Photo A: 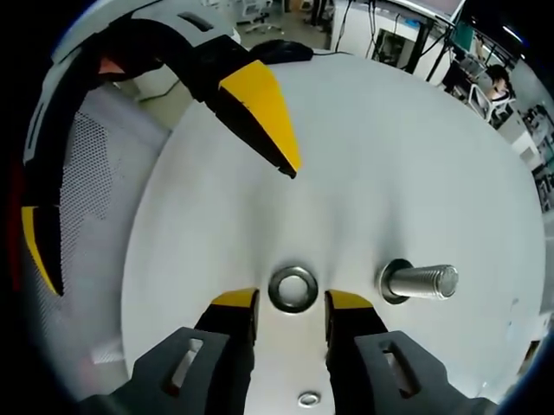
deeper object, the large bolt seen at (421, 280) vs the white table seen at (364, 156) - The white table.
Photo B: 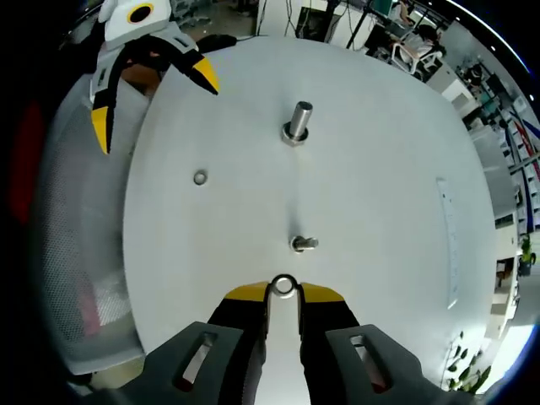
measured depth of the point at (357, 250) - 20.9 cm.
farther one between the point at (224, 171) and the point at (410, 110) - The point at (410, 110).
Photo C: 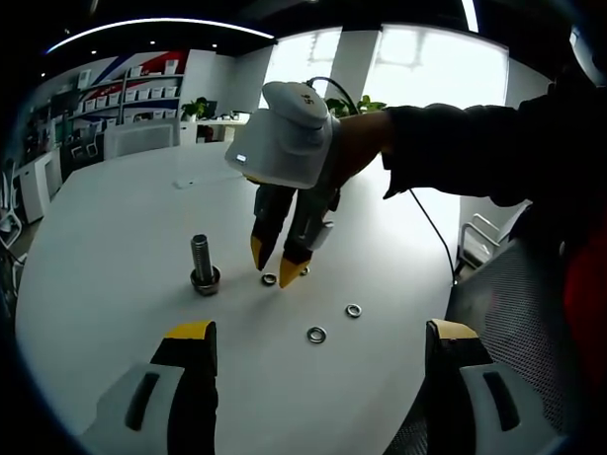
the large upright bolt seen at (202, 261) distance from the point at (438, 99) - 310.2 cm.
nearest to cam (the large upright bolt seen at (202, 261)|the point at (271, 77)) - The large upright bolt seen at (202, 261).
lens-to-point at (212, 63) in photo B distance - 26.9 cm.
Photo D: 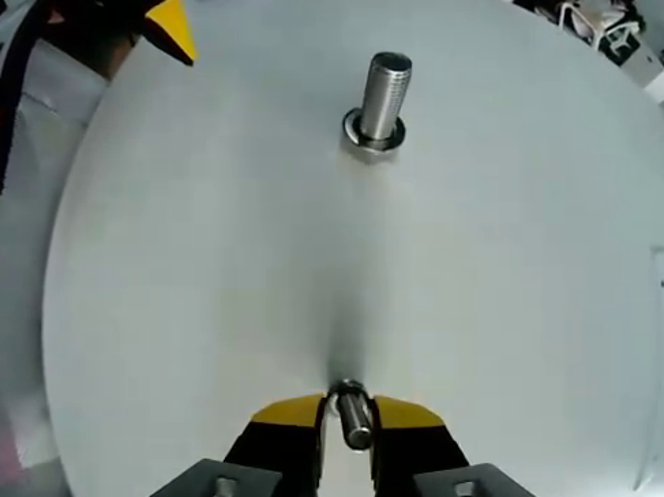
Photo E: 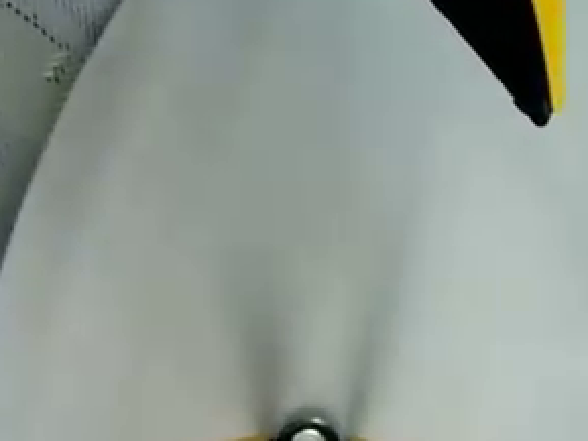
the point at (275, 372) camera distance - 12.3 cm.
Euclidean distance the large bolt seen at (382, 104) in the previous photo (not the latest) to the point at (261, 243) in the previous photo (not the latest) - 9.3 cm.
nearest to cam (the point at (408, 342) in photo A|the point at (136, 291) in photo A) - The point at (408, 342) in photo A.
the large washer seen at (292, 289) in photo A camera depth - 12.2 cm.
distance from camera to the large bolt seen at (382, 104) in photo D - 12.5 cm.
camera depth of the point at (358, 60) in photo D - 19.4 cm.
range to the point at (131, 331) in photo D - 13.2 cm.
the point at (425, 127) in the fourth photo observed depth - 17.5 cm.
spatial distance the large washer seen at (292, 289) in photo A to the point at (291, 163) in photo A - 8.9 cm.
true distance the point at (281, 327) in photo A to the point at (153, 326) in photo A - 11.9 cm.
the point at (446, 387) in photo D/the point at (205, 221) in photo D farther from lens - The point at (205, 221) in photo D.
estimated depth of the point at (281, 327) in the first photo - 11.3 cm.
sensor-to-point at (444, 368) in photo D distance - 13.2 cm.
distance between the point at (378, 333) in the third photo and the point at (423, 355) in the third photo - 6.4 cm.
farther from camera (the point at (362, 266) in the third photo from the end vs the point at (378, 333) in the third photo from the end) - The point at (362, 266) in the third photo from the end.
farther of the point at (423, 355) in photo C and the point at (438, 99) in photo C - The point at (438, 99) in photo C.
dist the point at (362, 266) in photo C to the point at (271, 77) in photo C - 463.3 cm.
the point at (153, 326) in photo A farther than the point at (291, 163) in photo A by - 3.7 cm.
